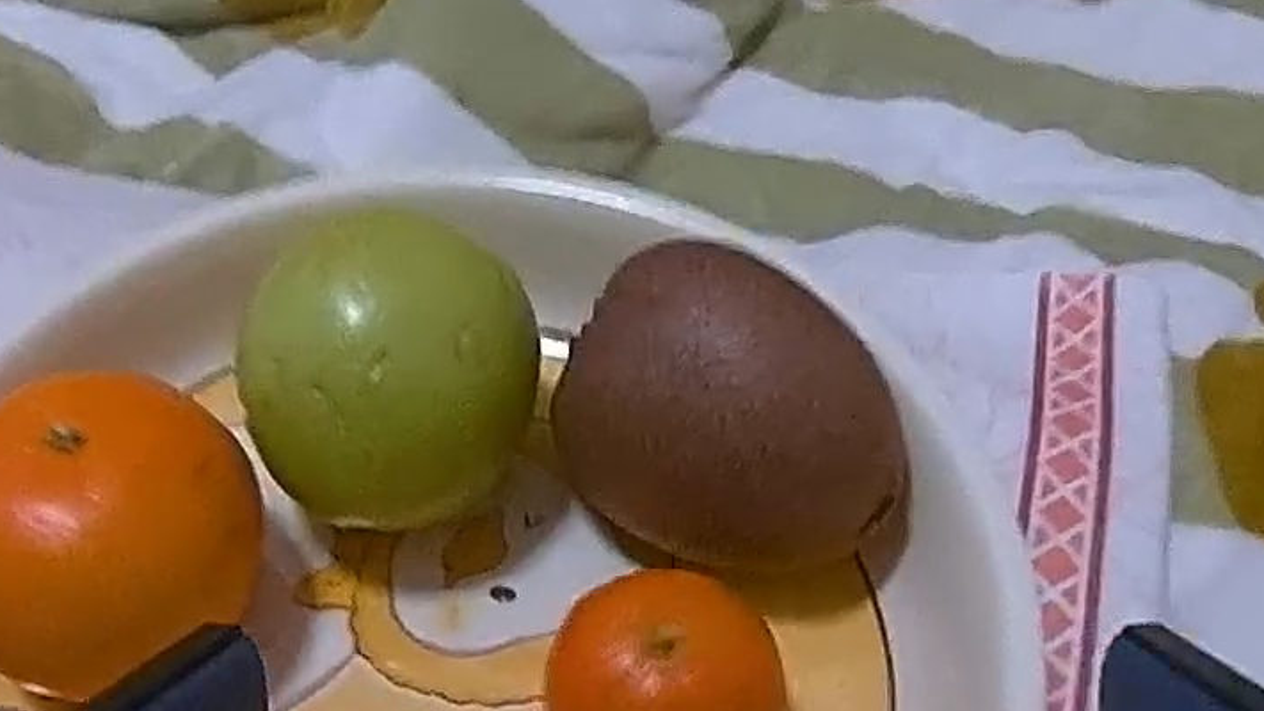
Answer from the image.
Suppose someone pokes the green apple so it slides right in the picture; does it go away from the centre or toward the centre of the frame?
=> toward the centre
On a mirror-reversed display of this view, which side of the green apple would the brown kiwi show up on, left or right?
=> left
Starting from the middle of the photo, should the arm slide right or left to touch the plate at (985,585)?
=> right
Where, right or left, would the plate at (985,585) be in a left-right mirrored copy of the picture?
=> left
